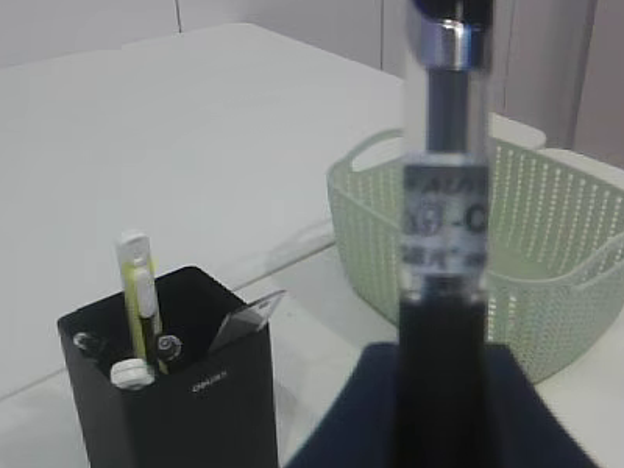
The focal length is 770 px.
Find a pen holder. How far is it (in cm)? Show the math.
Location: (180, 446)
Opposite edges: (81, 429), (272, 385)
Size in pixels = √((272 - 81)² + (429 - 385)²) = 196 px
Actual size ≈ 9.8 cm
Distance from the camera = focal length · actual size / size in pixels = 770 · 9.8 / 196 = 38.5 cm
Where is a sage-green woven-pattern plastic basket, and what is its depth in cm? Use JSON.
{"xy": [568, 233], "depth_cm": 56.6}
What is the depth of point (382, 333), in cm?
53.0
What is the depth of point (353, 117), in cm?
87.2
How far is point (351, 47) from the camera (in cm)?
133.2
